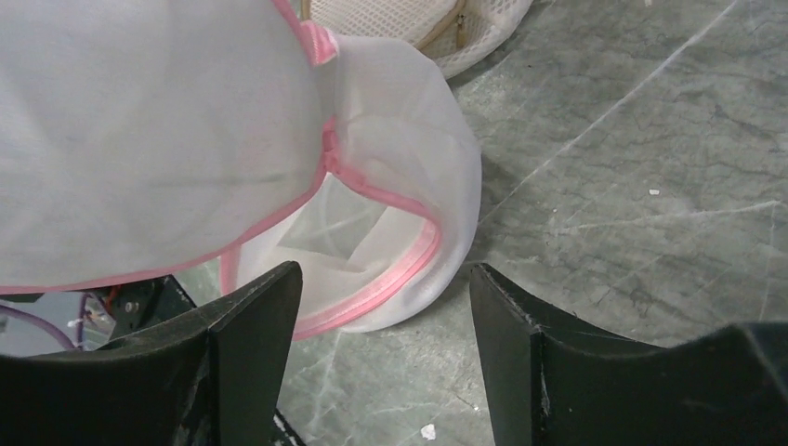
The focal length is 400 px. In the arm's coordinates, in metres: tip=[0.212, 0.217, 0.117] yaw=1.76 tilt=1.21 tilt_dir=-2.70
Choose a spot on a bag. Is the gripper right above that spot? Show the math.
Bag: at (455, 28)
Where the gripper would land: (491, 293)
Gap right in the image ~ -0.004 m
Gap up in the image ~ 0.168 m
Image right, in the arm's axes = (cos(yaw), sin(yaw)) = (cos(1.76), sin(1.76)) = (-0.188, 0.982)
Image up, in the arm's axes = (-sin(yaw), cos(yaw)) = (-0.982, -0.188)
Move = gap right * image right + gap up * image up = -0.004 * (-0.188, 0.982) + 0.168 * (-0.982, -0.188) = (-0.164, -0.036) m
Goal = tip + move = (0.212, 0.217) + (-0.164, -0.036) = (0.048, 0.181) m
Length of the move = sqrt((-0.164)**2 + (-0.036)**2) = 0.168 m
Lined up (within 0.02 m)? 0.168 >= 0.02, so no
